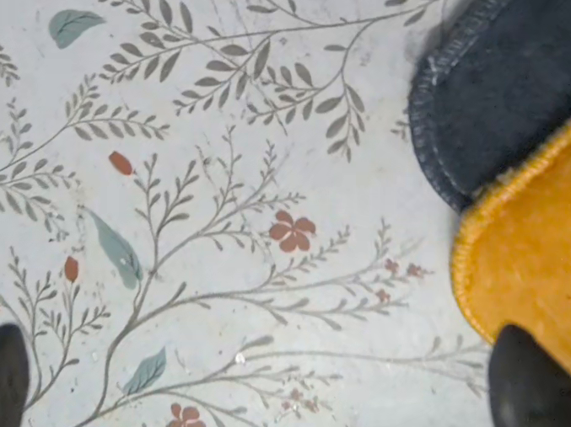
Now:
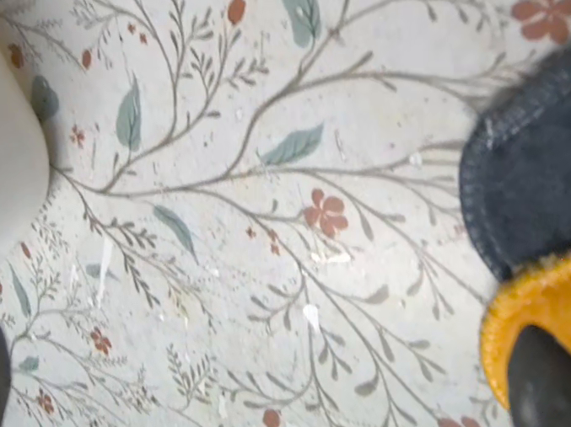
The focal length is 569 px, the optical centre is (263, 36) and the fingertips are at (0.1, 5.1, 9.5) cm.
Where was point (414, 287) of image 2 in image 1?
out of view
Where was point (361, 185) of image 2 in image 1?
[206, 390]
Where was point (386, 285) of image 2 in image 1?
out of view
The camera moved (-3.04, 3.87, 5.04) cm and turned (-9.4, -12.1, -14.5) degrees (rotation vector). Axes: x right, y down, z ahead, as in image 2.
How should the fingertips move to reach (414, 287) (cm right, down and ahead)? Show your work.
In image 1: out of view, so can't triangulate
Estimated depth ≈ 17.2 cm
Right of the camera ≈ 4.6 cm
Down from the camera ≈ 7.1 cm
Offset = (right, down, depth) - fingertips = (4.6, 7.1, 17.2) - (0.1, 5.1, 9.5) = (4.5, 2.0, 7.7) cm
Would closing now pinch that exact spot? no
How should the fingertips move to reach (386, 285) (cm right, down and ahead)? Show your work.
In image 1: out of view, so can't triangulate
Estimated depth ≈ 17.8 cm
Right of the camera ≈ 3.9 cm
Down from the camera ≈ 7.3 cm
Offset = (right, down, depth) - fingertips = (3.9, 7.3, 17.8) - (0.1, 5.1, 9.5) = (3.8, 2.2, 8.3) cm
Would closing now pinch that exact spot? no
